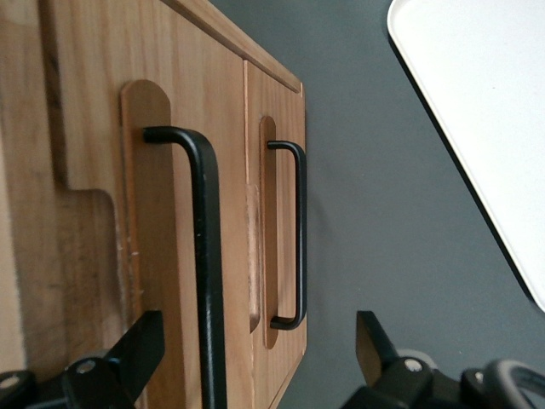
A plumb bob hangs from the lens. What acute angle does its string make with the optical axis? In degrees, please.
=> 23
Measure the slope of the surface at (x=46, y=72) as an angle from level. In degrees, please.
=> 89
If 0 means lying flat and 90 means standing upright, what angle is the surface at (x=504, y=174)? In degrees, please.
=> 0
